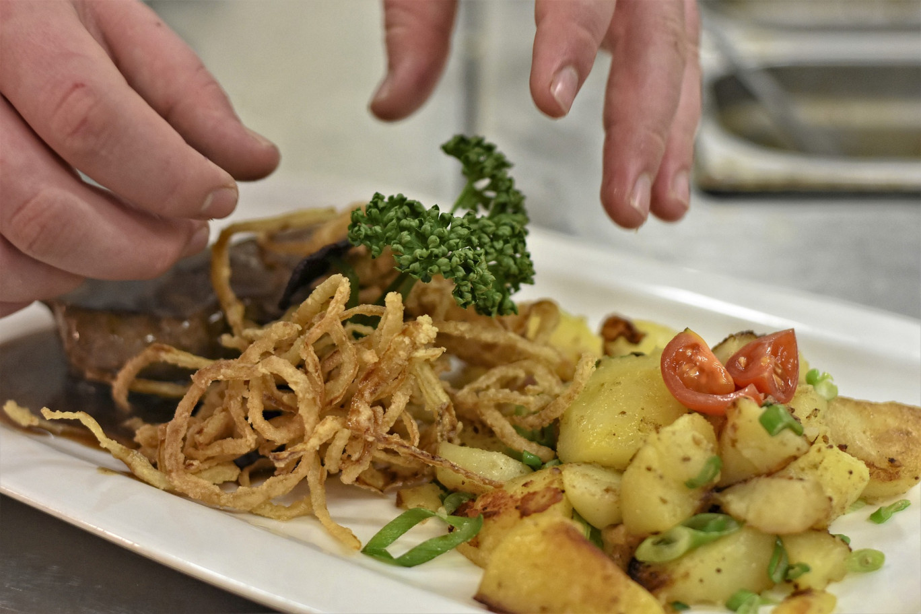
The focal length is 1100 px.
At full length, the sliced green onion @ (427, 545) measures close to 2.8 centimetres.
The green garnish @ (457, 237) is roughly 4.5 centimetres across.
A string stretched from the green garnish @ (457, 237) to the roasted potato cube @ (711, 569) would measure 10.2 centimetres.
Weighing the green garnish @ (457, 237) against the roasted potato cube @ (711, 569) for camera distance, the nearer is the roasted potato cube.
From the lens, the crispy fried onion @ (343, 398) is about 27.7 centimetres away.
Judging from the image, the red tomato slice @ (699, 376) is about 2.6 centimetres long.
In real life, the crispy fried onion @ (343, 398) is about 13.9 centimetres long.
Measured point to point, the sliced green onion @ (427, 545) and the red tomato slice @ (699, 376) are 7.5 centimetres apart.
